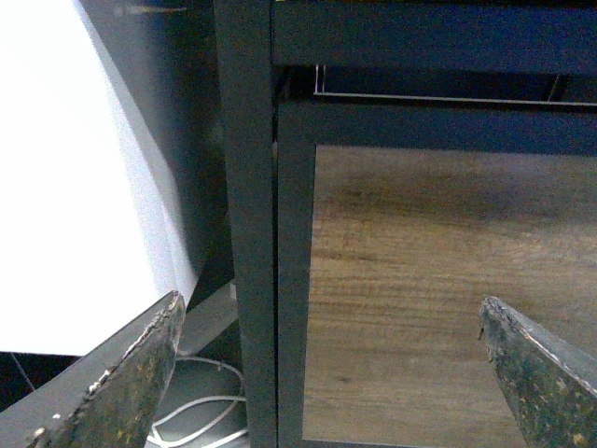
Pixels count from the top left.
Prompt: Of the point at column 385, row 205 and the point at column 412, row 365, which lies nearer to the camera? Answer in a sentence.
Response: The point at column 385, row 205 is closest.

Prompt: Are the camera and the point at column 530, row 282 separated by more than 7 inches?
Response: yes

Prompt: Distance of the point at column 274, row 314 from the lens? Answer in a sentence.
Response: The point at column 274, row 314 sits about 12.5 inches away.

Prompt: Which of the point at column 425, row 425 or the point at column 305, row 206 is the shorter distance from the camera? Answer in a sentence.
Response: Pretty sure it's the point at column 305, row 206.

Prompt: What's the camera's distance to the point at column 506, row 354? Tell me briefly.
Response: 3.5 inches from the camera.

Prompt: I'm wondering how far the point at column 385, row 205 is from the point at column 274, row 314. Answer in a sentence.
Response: My estimate is 5.2 inches.

